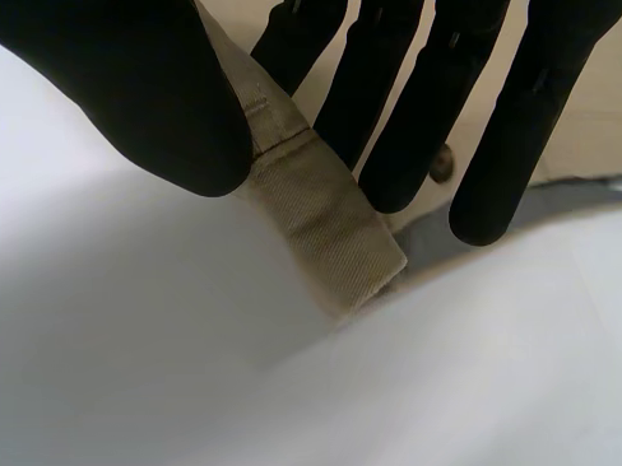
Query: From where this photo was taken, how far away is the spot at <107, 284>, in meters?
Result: 0.167 m
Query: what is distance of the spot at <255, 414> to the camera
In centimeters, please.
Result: 17.7 cm
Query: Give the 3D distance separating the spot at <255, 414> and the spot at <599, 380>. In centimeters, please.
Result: 17.1 cm
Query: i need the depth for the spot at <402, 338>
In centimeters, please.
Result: 20.3 cm
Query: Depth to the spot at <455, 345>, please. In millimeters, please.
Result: 212 mm
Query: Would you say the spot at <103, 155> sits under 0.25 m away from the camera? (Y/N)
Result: Y
